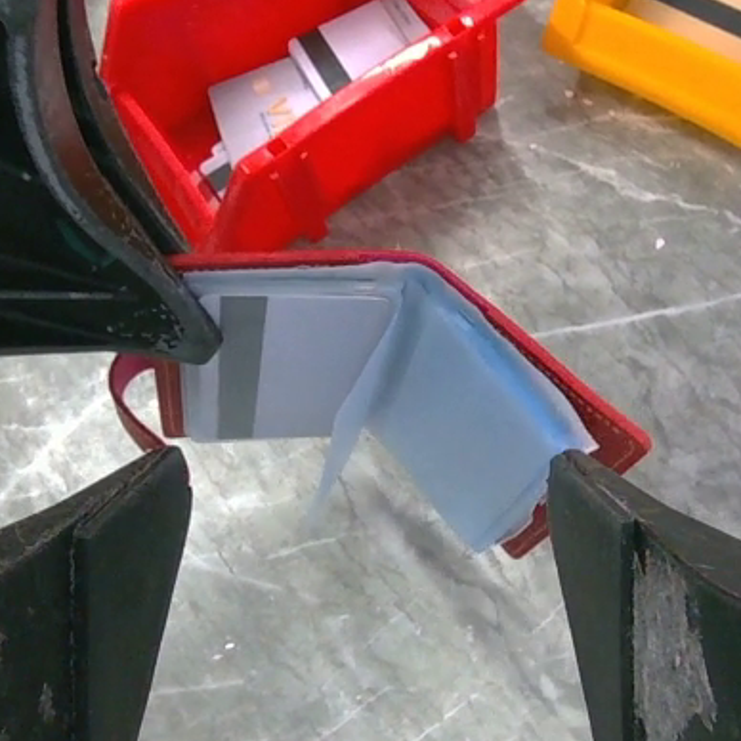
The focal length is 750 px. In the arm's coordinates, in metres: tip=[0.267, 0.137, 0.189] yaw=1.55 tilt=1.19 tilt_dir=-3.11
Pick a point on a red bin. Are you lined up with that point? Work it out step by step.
Red bin: at (218, 12)
Going straight down, the gripper lands at: (441, 539)
Gap right in the image ≈ -0.100 m
Gap up in the image ≈ 0.244 m
Image right, in the arm's axes = (cos(yaw), sin(yaw)) = (cos(1.55), sin(1.55)) = (0.021, 1.000)
Image up, in the arm's axes = (-sin(yaw), cos(yaw)) = (-1.000, 0.021)
Move = gap right × image right + gap up × image up = -0.100 × (0.021, 1.000) + 0.244 × (-1.000, 0.021) = (-0.246, -0.095) m
New position = tip + move = (0.267, 0.137) + (-0.246, -0.095) = (0.021, 0.042) m
Length of the move = √((-0.246)² + (-0.095)²) = 0.264 m
Lined up (within 0.02 m)? 0.264 ≥ 0.02, so no
